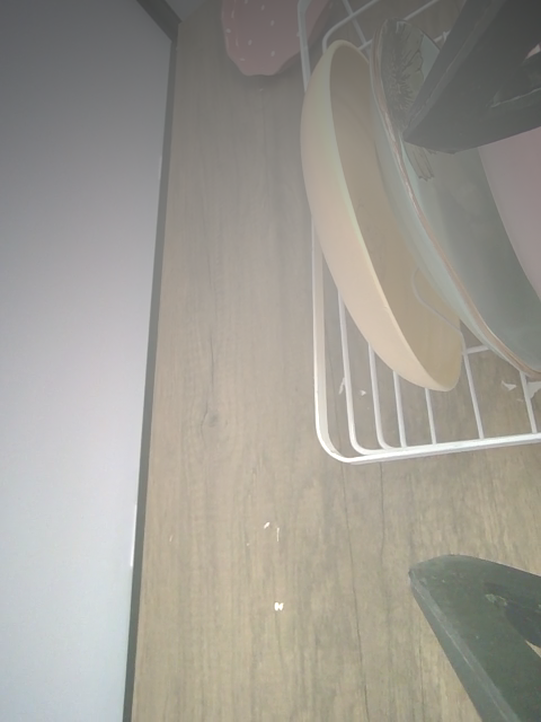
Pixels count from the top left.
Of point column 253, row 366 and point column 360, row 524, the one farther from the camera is point column 253, row 366.
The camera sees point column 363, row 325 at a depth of 19.8 cm.
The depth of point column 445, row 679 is 26.8 cm.
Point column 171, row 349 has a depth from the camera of 51.5 cm.
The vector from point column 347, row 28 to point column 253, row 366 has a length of 41.0 cm.
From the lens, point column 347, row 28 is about 50.7 cm away.
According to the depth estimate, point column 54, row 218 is 51.2 cm from the camera.
